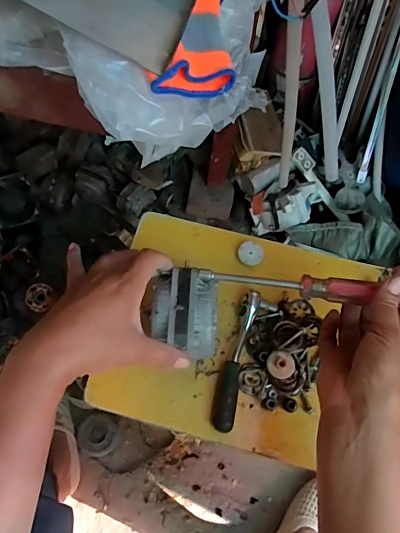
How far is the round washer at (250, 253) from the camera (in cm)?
48.5
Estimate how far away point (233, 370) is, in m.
0.424
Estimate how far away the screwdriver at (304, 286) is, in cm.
38.1
